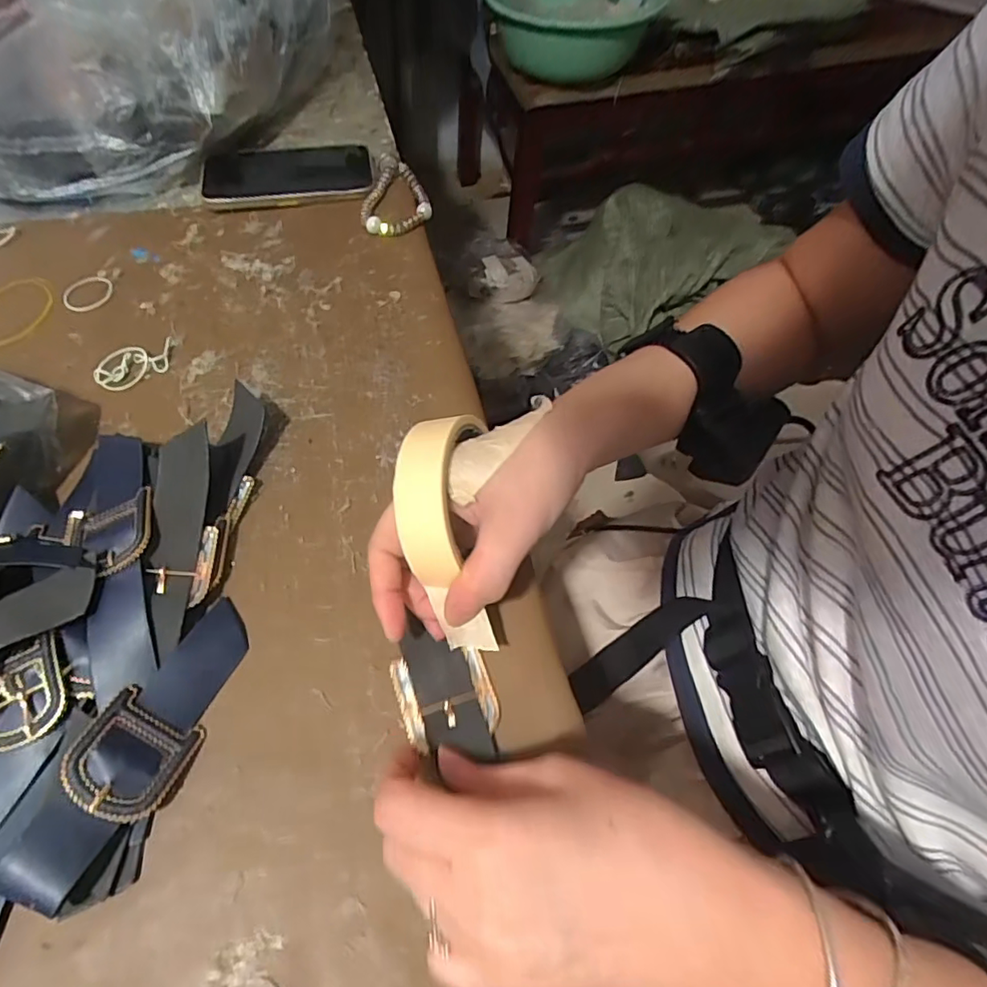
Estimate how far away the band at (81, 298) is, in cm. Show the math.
Edges: (62, 302), (114, 285)
Real size ≈ 4.5 cm
Size in the image = √((114 - 62)² + (302 - 285)²) = 55 px
Focal length ≈ 560 px
Depth = focal length × real size / size in the image = 560 × 4.5 / 55 = 45.8 cm
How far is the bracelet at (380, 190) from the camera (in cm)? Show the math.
Edges: (393, 155), (393, 237)
Real size ≈ 7.5 cm
Size in the image = 237 - 155 = 82 px
Depth = focal length × real size / size in the image = 560 × 7.5 / 82 = 51.2 cm
